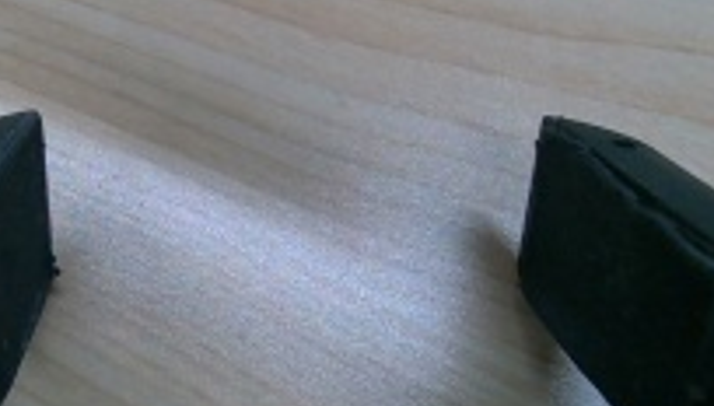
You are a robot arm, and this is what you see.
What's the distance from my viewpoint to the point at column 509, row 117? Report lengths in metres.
0.123 m
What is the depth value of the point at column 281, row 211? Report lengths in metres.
0.111 m
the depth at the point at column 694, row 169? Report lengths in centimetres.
12.4 cm
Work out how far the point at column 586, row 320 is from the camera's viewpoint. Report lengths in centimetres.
8.7 cm
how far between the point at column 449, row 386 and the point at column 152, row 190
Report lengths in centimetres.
4.9 cm
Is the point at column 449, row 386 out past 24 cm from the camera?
nope
